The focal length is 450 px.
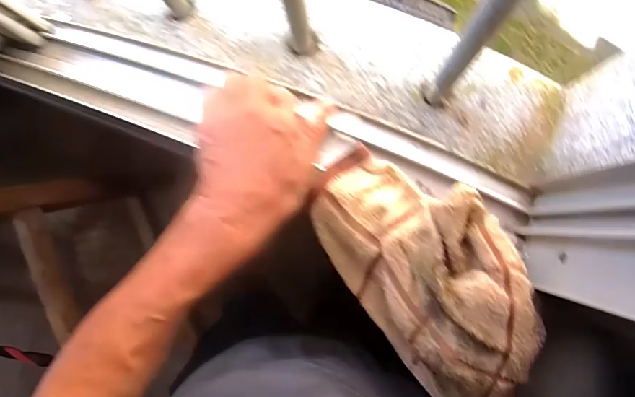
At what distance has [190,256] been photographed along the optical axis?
0.948 feet

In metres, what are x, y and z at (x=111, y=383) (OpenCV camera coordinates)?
(-0.139, 0.131, 0.267)

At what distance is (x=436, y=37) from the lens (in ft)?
1.372

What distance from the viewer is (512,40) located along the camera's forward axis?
145.2 cm

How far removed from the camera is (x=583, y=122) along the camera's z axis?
1.167 feet

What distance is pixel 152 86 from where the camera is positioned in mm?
379

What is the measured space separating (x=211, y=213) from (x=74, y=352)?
0.469 feet

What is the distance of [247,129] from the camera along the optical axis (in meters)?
0.310

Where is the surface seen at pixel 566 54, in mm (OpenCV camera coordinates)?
(939, -510, 1391)

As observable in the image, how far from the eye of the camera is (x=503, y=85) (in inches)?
16.70

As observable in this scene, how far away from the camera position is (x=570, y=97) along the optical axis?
40.5 centimetres

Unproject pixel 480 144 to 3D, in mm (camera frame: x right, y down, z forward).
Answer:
(163, -52, 419)

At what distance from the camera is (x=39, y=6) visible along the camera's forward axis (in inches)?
17.54
